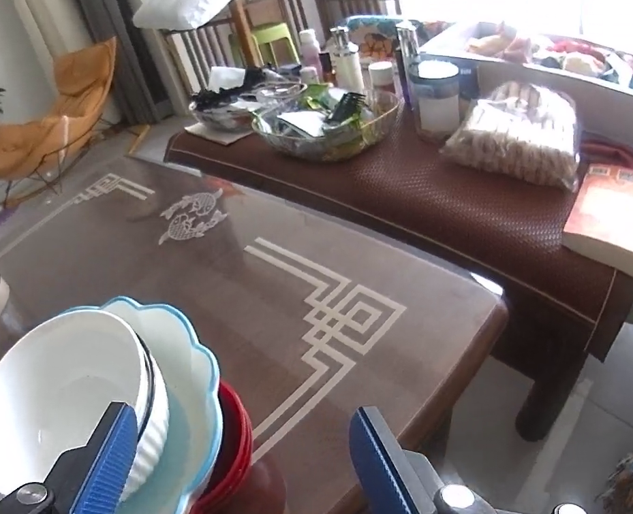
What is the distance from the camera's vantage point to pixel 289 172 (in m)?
0.679

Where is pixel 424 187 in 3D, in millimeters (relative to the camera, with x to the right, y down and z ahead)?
(151, -97, 569)

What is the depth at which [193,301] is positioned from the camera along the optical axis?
37.5 cm

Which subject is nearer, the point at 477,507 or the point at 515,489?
the point at 477,507

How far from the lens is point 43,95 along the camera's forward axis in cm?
231.3

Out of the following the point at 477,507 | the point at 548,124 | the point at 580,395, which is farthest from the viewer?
the point at 580,395

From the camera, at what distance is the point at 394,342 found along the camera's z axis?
304 millimetres

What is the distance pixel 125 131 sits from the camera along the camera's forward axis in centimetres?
242.4

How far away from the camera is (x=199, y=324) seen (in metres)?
0.351

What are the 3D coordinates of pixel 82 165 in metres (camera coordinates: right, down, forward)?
(-1.316, -0.563, 2.122)

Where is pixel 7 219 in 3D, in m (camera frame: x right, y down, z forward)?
(-1.652, -0.252, 1.833)

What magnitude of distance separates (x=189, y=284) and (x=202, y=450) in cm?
24.8

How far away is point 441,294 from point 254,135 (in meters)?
0.598

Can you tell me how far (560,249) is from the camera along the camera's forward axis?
0.436 meters

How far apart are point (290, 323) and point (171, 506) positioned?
19.6 cm

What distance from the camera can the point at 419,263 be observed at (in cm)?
36.3

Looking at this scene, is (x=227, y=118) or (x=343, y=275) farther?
(x=227, y=118)

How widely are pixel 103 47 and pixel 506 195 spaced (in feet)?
6.780

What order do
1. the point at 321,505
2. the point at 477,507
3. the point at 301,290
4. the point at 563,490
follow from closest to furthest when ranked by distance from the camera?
1. the point at 477,507
2. the point at 321,505
3. the point at 301,290
4. the point at 563,490

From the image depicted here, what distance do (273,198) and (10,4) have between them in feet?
9.680

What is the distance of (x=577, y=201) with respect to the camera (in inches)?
18.15

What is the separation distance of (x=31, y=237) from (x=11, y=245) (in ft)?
0.140
